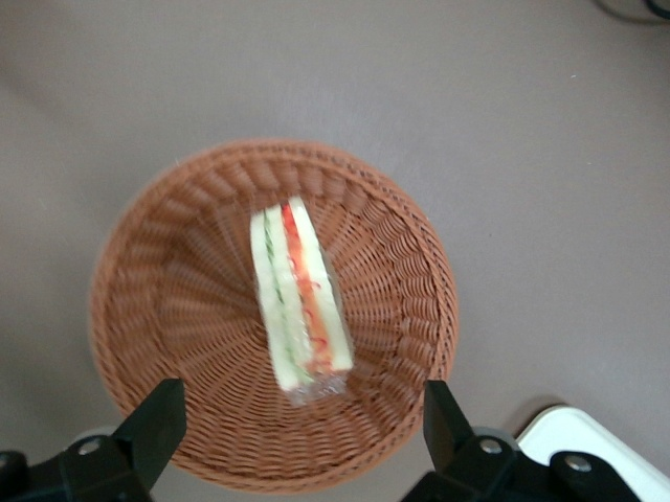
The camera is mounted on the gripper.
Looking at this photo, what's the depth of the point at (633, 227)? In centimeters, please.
38.2 cm
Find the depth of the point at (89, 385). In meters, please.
0.381 m
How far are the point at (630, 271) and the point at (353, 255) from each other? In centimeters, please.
27.0 cm
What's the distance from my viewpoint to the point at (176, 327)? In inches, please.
14.2 in
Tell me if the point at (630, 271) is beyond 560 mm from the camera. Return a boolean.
false
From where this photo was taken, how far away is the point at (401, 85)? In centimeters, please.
35.7 cm
